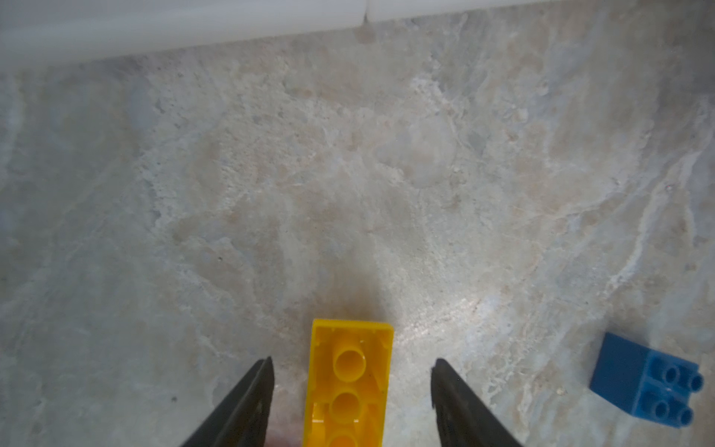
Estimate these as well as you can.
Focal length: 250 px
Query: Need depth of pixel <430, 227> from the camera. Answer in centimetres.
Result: 12.3
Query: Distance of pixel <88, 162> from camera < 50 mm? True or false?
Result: false
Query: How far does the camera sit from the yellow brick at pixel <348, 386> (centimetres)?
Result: 10.2
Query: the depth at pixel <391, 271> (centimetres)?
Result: 12.2
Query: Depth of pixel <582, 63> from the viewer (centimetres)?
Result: 13.0
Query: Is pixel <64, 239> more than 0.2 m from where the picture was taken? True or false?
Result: false
